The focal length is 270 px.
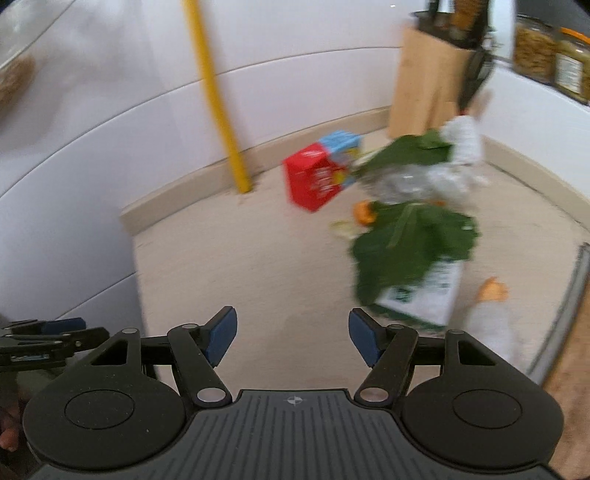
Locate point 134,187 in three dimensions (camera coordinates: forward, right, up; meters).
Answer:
(0.335, -0.229, 0.092)

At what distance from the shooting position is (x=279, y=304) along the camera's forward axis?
25.4cm

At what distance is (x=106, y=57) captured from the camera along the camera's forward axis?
21.0 cm

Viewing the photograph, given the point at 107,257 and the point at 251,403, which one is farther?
the point at 107,257

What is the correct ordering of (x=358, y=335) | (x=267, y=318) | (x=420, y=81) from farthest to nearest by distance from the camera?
1. (x=420, y=81)
2. (x=267, y=318)
3. (x=358, y=335)

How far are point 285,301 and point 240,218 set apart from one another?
144 millimetres

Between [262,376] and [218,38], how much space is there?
402mm

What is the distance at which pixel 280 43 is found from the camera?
1.062ft

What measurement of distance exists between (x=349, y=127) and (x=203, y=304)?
1.313 feet

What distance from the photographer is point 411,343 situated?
8.1 centimetres

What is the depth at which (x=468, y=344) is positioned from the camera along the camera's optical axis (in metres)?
0.074

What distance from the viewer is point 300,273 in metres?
0.276

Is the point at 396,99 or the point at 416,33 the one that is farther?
the point at 396,99

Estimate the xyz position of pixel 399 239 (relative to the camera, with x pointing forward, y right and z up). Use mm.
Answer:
(224, 88, 11)

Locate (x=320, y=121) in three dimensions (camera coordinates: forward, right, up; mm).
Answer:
(446, 42, 231)

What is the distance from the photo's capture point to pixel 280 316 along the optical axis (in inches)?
9.63

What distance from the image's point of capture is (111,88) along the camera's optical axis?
0.785 feet

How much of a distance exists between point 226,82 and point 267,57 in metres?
0.074

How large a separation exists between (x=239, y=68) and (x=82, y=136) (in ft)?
0.771

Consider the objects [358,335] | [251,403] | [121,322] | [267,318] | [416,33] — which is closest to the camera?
[251,403]

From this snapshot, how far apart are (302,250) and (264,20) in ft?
1.089

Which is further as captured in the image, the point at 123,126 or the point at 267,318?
the point at 123,126

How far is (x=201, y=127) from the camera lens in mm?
343
